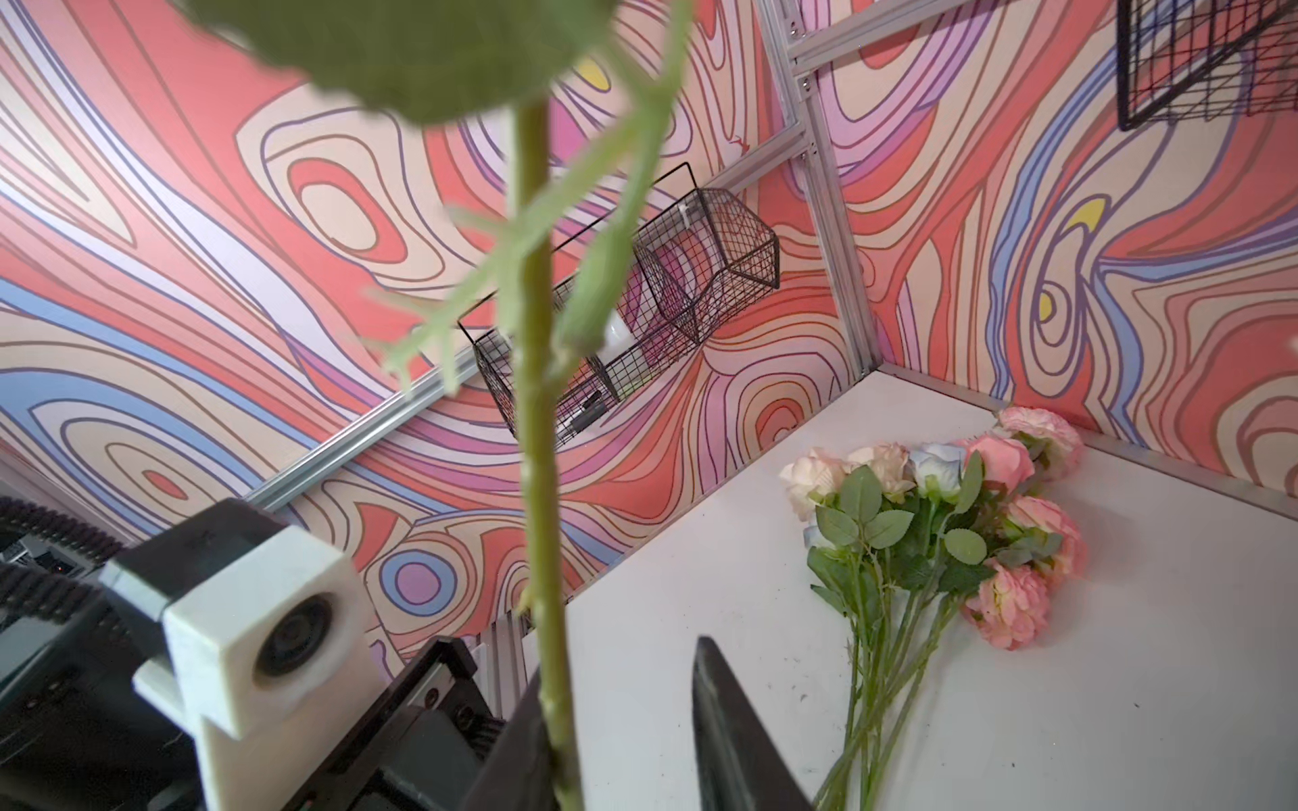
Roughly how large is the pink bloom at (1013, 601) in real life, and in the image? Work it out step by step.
Actual size ≈ 7.2 cm
Edge pixels: (989, 643), (1033, 570)
Size in the image = √((1033 − 989)² + (643 − 570)²) = 85 px
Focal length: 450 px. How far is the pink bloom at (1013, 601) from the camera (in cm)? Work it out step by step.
Depth = focal length × actual size / size in the image = 450 × 7.2 / 85 = 38.1 cm
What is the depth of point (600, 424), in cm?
70.8
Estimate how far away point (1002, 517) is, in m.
0.433
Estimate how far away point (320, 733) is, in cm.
13.6
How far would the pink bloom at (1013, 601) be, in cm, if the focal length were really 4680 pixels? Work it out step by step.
Depth = focal length × actual size / size in the image = 4680 × 7.2 / 85 = 396.4 cm
